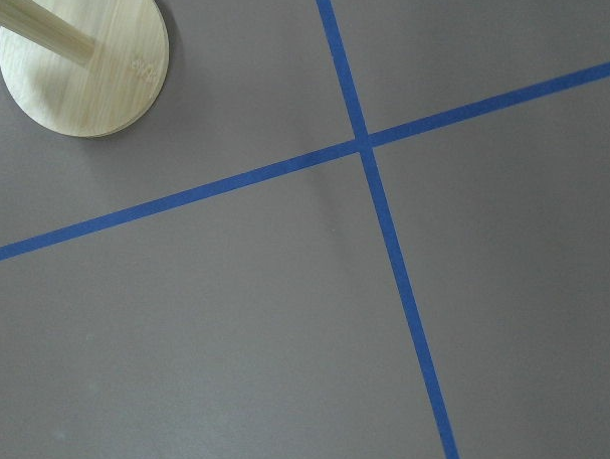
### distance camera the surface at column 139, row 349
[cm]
Roughly 37.4 centimetres.

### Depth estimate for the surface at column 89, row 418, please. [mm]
The depth is 382 millimetres.

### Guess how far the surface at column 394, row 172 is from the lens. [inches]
Its depth is about 13.8 inches.

